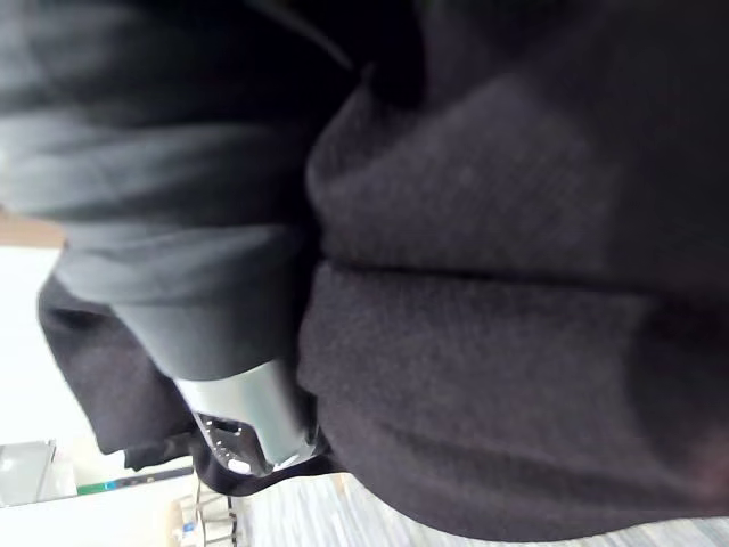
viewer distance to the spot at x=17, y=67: 0.110 m
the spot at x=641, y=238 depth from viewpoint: 0.106 m
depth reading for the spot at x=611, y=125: 0.101 m
